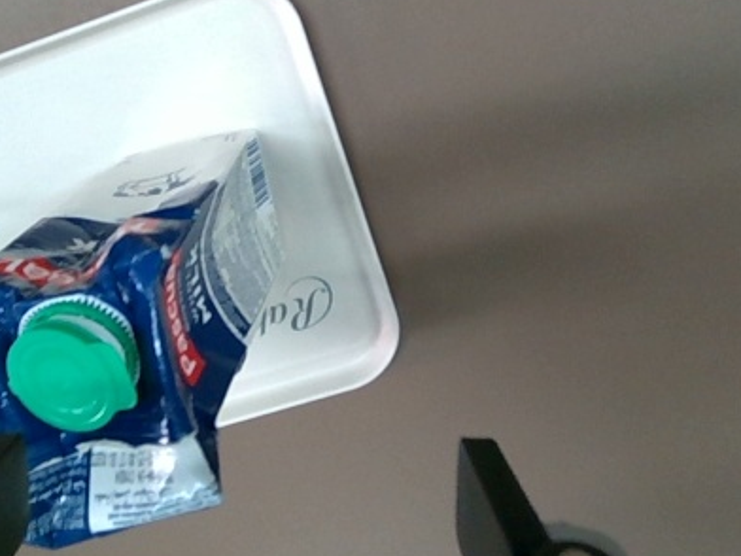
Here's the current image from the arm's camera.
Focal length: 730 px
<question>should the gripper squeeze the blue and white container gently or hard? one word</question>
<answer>gently</answer>
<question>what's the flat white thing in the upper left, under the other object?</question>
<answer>a white tray</answer>
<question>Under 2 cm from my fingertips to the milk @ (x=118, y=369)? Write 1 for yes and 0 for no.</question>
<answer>0</answer>
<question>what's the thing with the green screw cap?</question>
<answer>a milk carton</answer>
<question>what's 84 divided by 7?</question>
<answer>84 divided by 7 is 12.</answer>
